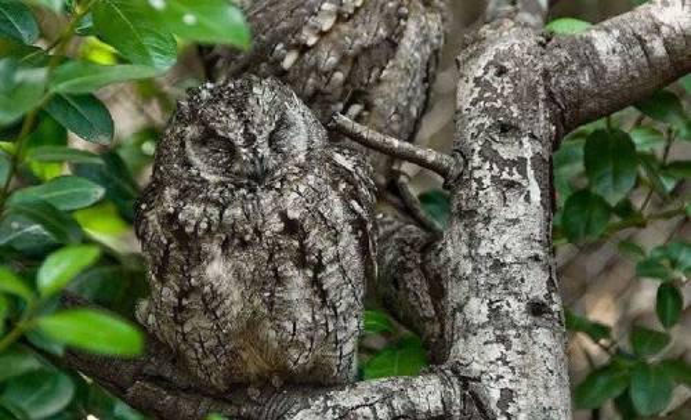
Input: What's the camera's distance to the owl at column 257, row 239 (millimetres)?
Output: 955 mm.
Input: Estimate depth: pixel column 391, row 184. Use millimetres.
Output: Its depth is about 1267 mm.
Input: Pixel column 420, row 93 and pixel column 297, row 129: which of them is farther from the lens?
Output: Pixel column 420, row 93 lies farther out.
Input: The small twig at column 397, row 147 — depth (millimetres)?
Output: 1017 mm from the camera.
